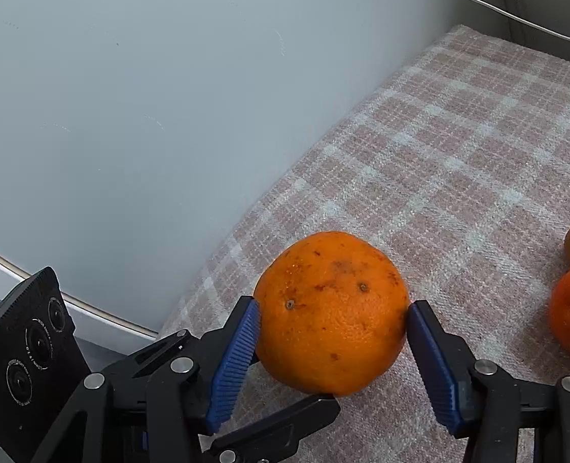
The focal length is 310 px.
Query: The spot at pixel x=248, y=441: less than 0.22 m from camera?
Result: yes
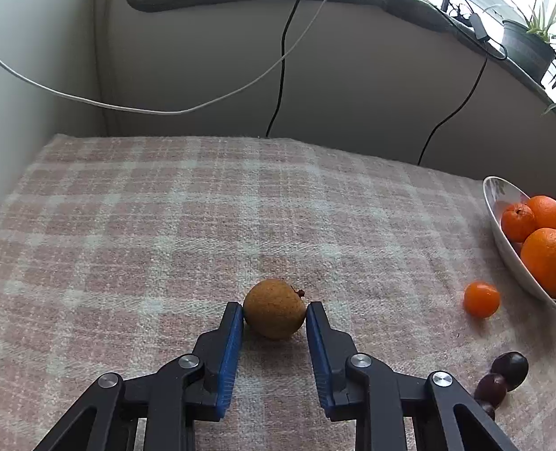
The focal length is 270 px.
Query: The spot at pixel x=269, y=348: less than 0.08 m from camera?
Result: no
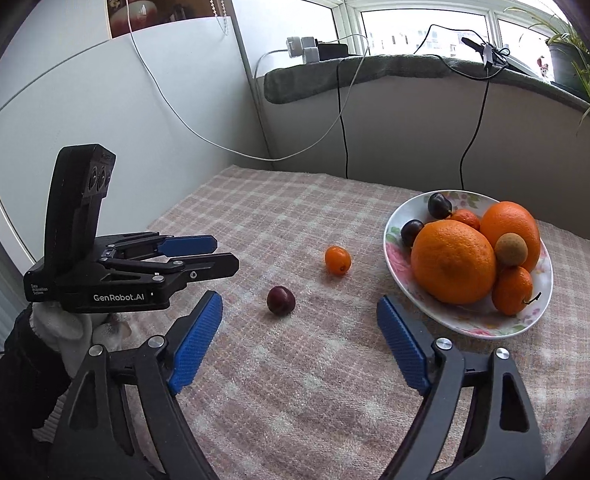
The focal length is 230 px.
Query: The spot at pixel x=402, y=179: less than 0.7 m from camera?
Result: yes
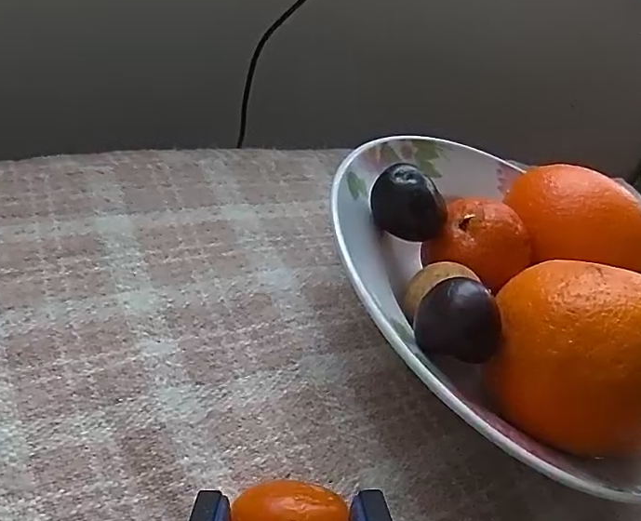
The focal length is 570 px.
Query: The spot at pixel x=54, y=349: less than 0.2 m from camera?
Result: yes
